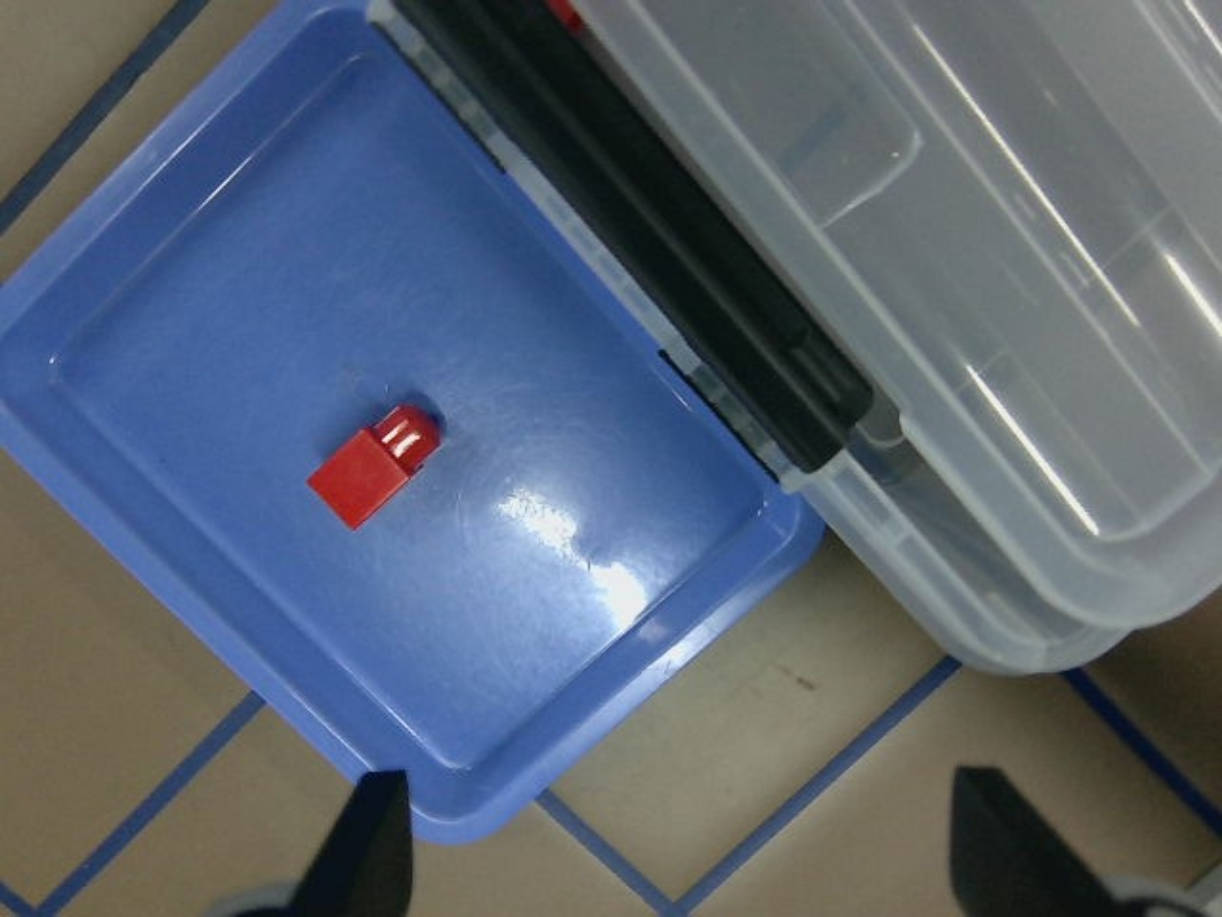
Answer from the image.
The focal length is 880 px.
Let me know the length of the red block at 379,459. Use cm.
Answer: 5.8 cm
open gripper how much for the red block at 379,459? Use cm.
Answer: 3.0 cm
